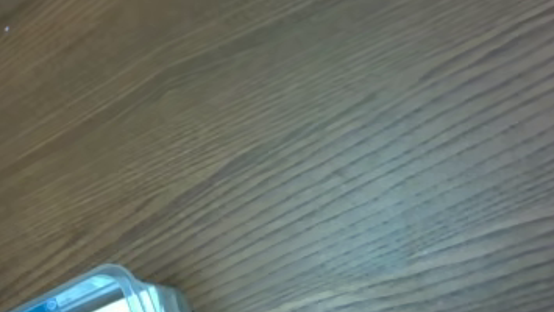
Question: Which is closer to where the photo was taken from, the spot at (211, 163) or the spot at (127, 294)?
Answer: spot at (127, 294)

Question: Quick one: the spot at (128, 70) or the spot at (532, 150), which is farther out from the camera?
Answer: spot at (128, 70)

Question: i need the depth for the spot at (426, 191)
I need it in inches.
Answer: 14.2

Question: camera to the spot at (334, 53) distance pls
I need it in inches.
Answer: 15.9

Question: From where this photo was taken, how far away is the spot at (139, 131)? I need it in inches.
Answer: 17.0

